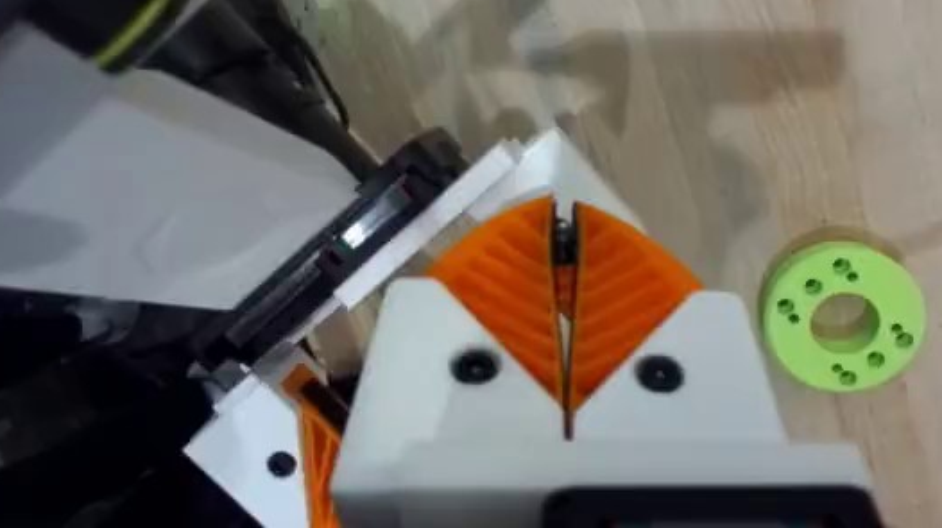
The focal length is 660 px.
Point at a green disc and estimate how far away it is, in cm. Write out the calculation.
Position in the image: (847, 360)
Edge pixels: (762, 316), (924, 316)
Size in the image = 924 − 762 = 162 px
Real size ≈ 8.9 cm
Depth = focal length × real size ÷ size in the image = 660 × 8.9 ÷ 162 = 36.3 cm
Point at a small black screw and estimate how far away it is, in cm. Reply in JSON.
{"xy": [658, 367], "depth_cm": 12.1}
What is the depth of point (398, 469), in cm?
10.1
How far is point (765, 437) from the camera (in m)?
0.106
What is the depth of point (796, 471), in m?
0.098
